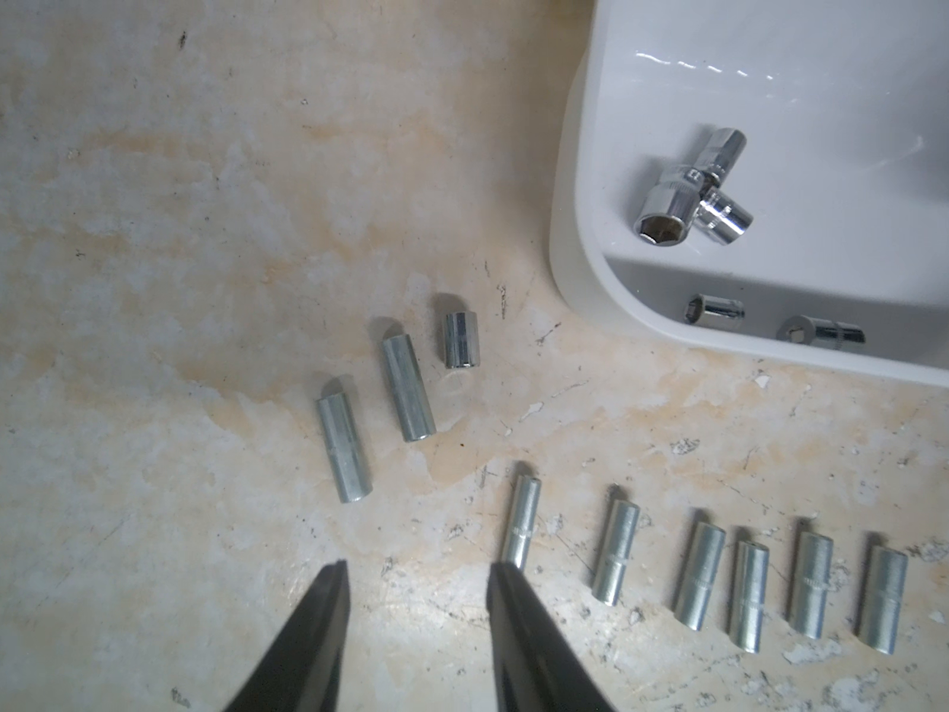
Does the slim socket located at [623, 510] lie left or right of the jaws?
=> Right.
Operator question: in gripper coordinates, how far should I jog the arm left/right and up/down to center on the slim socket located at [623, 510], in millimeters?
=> Right 96 mm, down 64 mm.
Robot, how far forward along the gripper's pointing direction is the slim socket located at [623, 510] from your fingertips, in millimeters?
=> 81 mm.
